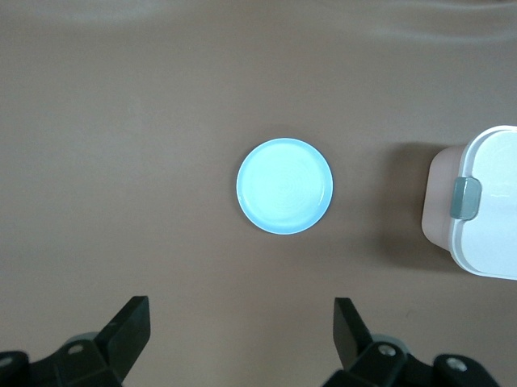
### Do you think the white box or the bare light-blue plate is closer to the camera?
the white box

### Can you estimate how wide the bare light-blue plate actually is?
18.9 cm

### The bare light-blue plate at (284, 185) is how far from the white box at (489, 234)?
34.7 cm

